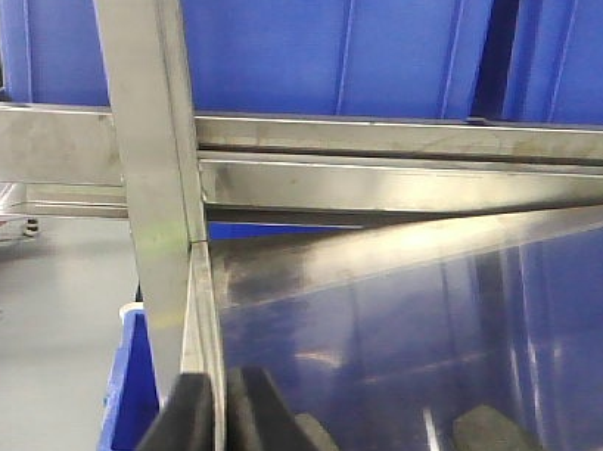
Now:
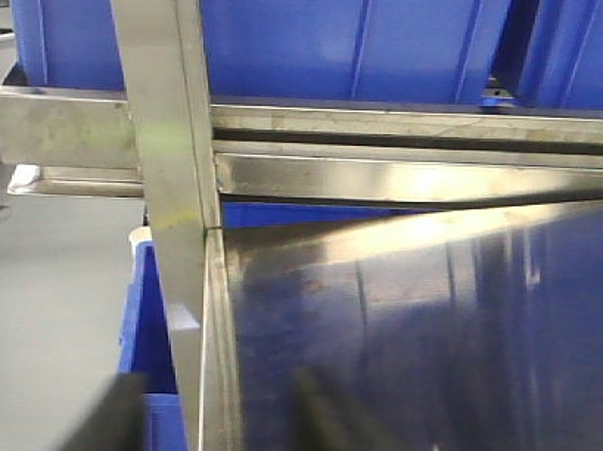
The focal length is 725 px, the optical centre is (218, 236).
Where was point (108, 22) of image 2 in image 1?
[94, 42]
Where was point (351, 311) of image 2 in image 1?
[342, 299]
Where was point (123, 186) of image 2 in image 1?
[107, 208]
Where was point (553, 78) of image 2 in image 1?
[536, 96]
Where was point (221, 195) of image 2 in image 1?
[207, 206]
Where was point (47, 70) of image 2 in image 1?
[33, 89]
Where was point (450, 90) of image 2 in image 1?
[434, 110]
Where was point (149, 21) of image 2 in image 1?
[131, 19]
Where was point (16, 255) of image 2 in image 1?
[6, 357]
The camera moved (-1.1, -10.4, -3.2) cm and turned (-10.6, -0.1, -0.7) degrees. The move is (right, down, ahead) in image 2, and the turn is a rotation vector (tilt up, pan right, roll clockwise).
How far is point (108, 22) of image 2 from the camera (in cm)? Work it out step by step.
Match in image 1: (94, 42)
Lens distortion: small
With the camera's turn undone = (94, 42) rotated by (10.6, 0.1, 0.7) degrees = (90, -113)
Shift in y = -113 - 22 = -135 px
Pixels from centre = -113 - 236 = -349 px
Depth = (focal length * move down - pixels from centre * move ahead) / shift = (725 * (-10.4) - (-349) * (-3.2)) / (-135) = (-7540 - 1116.8) / (-135) = -8656.8 / (-135) = 64.1 cm
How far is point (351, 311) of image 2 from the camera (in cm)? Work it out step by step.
Match in image 1: (342, 299)
Lens distortion: small
With the camera's turn undone = (342, 299) rotated by (10.6, 0.1, 0.7) degrees = (343, 166)
Shift in y = 166 - 311 = -145 px
Pixels from centre = 166 - 236 = -70 px
Depth = (focal length * move down - pixels from centre * move ahead) / shift = (725 * (-10.4) - (-70) * (-3.2)) / (-145) = (-7540 - 224) / (-145) = -7764 / (-145) = 53.5 cm
